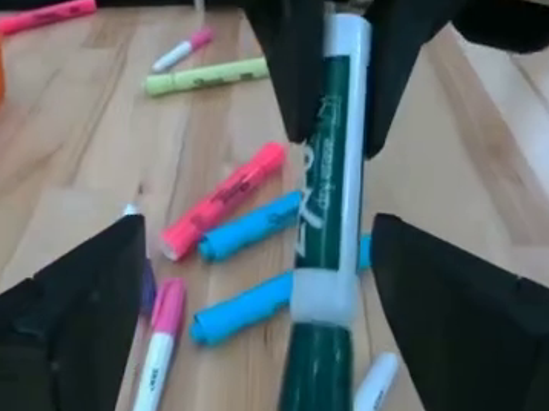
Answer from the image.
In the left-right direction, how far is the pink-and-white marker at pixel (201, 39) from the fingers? Estimate: 28mm left.
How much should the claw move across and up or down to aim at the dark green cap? 13mm right and 33mm down to line up with the dark green cap.
